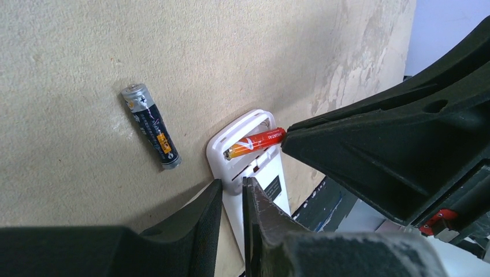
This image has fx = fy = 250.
1. How far is it from the dark battery at (135, 93) over to the thin reddish-orange cylindrical battery at (254, 142) (centimeters)? Return JSON.
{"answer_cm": 7.6}
2. What's the z-distance of the dark battery at (135, 93) from the camera (centimeters)? Return JSON.
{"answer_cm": 9.9}
3. What depth would a depth sensor at the camera report for the thin reddish-orange cylindrical battery at (254, 142) (centimeters)? Return JSON.
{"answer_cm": 15.4}
